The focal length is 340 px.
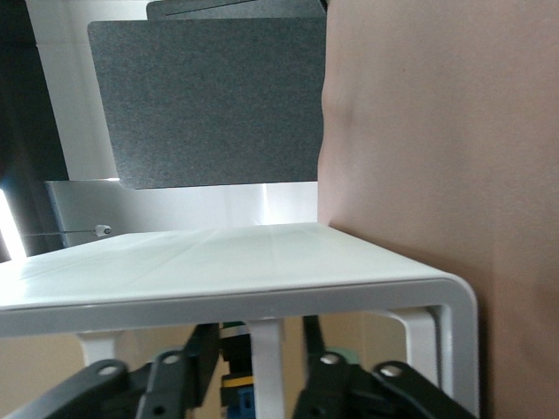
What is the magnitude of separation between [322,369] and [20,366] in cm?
15.3

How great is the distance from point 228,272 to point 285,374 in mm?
53

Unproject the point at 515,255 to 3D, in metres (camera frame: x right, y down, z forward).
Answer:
(0.087, 0.017, 0.125)

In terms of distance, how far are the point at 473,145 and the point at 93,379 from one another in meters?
0.168

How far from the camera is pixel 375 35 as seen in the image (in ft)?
0.878

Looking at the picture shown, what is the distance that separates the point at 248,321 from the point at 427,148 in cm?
13.4

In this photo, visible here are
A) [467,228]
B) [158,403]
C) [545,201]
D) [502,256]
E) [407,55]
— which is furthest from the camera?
[407,55]

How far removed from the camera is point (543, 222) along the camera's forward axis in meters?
0.111

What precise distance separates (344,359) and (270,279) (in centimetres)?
4.3

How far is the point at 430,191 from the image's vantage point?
0.187 metres

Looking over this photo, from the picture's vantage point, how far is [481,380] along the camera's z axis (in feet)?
0.485

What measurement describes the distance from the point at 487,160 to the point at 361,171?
0.597 feet

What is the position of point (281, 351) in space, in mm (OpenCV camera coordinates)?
(1, 58, 140)

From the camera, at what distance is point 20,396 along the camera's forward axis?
0.553 ft

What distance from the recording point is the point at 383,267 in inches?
6.10

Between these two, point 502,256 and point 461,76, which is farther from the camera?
point 461,76

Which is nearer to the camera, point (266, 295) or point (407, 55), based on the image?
point (266, 295)

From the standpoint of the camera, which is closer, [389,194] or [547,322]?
[547,322]

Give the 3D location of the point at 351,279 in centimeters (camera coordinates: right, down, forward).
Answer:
(2.9, 2.8, 13.6)

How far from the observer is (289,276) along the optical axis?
14.5cm

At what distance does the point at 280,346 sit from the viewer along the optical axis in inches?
5.48

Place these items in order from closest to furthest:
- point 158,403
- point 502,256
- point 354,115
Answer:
point 158,403
point 502,256
point 354,115

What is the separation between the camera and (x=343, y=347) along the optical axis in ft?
0.777
